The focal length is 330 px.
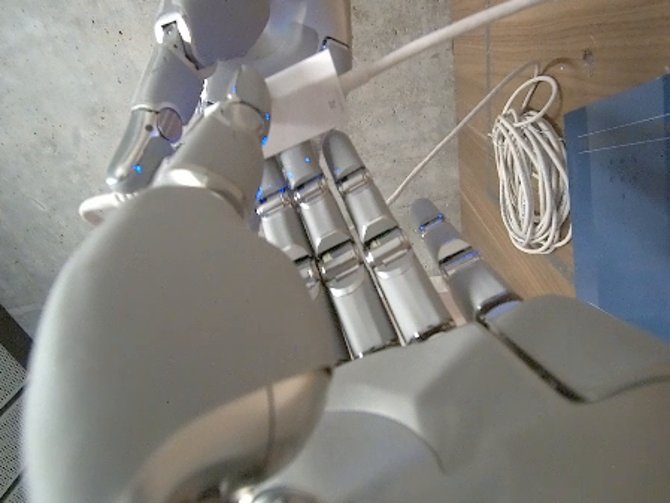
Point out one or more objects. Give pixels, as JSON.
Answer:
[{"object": "white connector", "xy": [303, 91]}]

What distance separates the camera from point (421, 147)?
845 mm

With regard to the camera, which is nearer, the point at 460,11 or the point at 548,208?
the point at 548,208

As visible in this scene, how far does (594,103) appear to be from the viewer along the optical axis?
0.925 ft

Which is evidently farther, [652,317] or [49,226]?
[49,226]

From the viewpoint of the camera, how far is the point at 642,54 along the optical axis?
253mm

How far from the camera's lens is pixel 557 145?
364 millimetres

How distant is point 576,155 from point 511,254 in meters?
0.28

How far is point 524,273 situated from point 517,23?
32.5 centimetres

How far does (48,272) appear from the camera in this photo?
3.399 feet

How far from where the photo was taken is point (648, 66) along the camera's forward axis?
24.9cm

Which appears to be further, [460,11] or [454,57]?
[454,57]

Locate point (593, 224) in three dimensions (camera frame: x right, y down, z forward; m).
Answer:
(0.235, -0.022, 0.305)

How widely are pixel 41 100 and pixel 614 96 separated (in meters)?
1.09

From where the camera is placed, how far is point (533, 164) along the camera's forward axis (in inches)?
15.13

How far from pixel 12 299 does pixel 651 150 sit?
61.95 inches

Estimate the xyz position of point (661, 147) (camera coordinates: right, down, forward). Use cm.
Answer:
(21.4, -6.2, 22.1)

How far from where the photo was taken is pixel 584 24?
31.4cm
